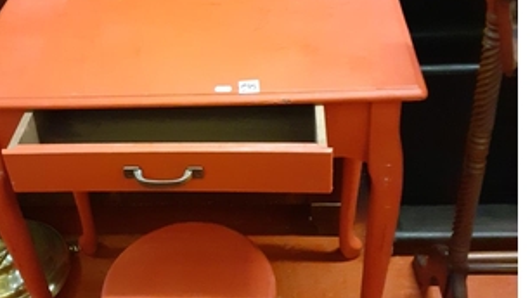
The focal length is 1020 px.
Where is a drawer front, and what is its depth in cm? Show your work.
Location: (170, 163)
Edge pixels: (7, 163), (329, 167)
Span in the image = √((329 - 7)² + (167 - 163)²) = 322 px
Actual span ≈ 48.9 cm
Depth = focal length × actual span / span in the image = 1020 × 48.9 / 322 = 154.9 cm
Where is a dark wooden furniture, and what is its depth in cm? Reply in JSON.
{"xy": [477, 146], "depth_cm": 168.6}
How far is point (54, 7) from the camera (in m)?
1.838
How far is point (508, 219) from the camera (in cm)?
212.4
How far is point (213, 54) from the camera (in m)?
1.649
